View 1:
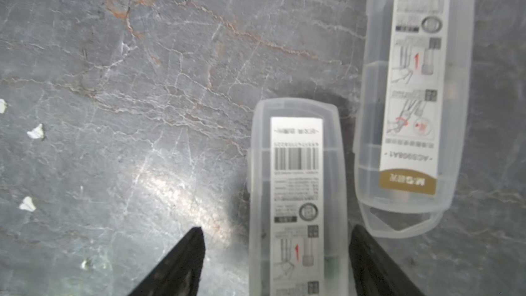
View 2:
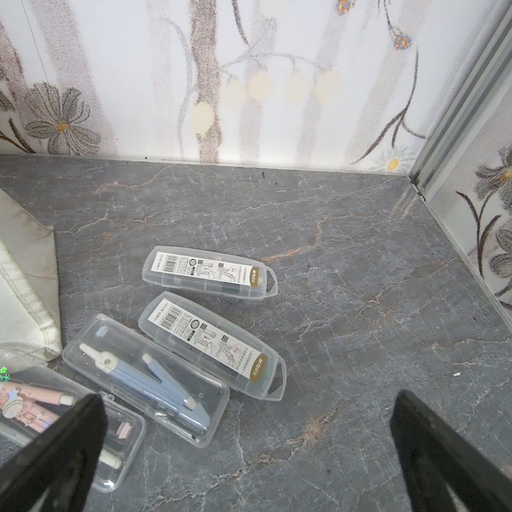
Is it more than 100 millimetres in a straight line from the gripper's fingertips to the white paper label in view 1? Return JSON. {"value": false}
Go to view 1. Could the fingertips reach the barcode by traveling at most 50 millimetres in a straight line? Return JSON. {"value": true}
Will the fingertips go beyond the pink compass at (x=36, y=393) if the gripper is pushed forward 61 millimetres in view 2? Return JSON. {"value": false}
